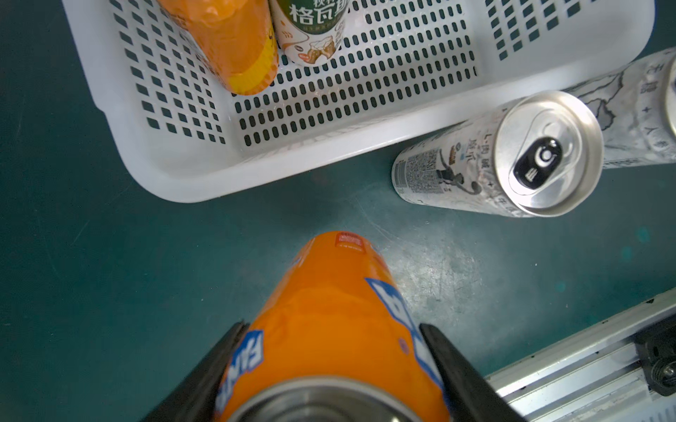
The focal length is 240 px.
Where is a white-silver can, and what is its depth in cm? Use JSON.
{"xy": [515, 163], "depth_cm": 10.8}
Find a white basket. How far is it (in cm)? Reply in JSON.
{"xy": [435, 60], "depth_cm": 24.4}
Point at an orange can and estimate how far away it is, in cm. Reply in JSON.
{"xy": [332, 358], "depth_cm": 5.1}
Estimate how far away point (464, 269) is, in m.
0.258
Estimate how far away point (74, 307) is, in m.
0.233
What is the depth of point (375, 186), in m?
0.249
